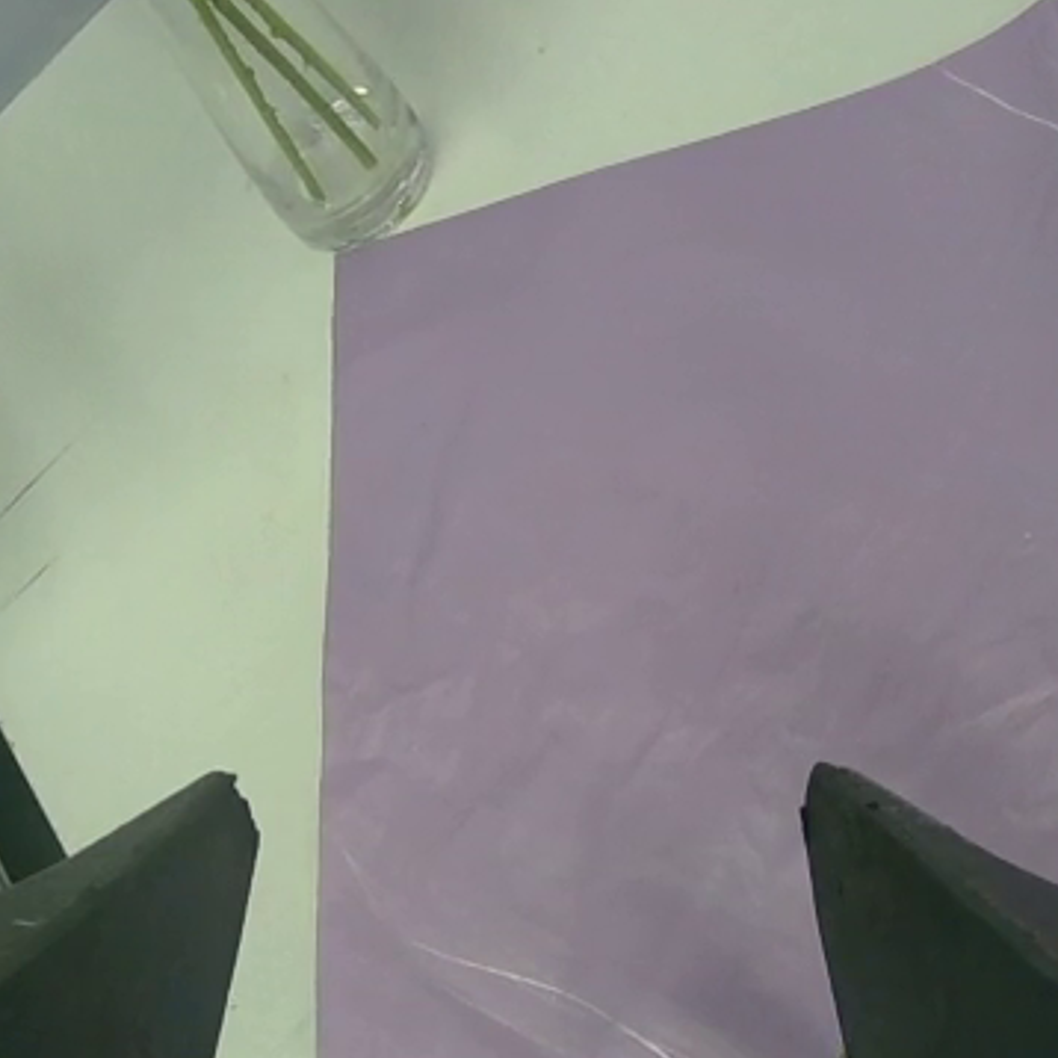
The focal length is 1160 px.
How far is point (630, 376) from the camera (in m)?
0.391
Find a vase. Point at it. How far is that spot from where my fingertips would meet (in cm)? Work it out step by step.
Where the fingertips would meet: pixel (527, 798), depth ≈ 14.9 cm
Vase: pixel (308, 113), depth ≈ 41.6 cm
Forward = object depth − fingertip depth = 41.6 − 14.9 = 26.7 cm
Right of the fingertips ≈ -8.2 cm
Down from the fingertips ≈ -21.6 cm
Straight-line distance = √(forward² + right² + down²) = √(26.7² + (-8.2)² + (-21.6)²) = 35.3 cm
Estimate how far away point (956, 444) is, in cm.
33.9
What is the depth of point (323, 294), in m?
0.458
